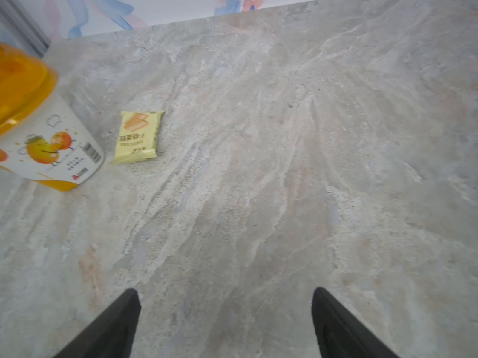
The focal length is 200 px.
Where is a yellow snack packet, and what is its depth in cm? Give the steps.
Position in the image: (136, 148)
Edges: (118, 133), (156, 140)
Span in pixels = sqrt((156 - 118)^2 + (140 - 133)^2) = 39 px
Actual span ≈ 4.7 cm
Distance = focal length * actual span / span in pixels = 200 * 4.7 / 39 = 24.1 cm
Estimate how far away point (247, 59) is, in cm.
29.6
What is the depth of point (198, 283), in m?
0.173
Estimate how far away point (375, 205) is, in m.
0.183
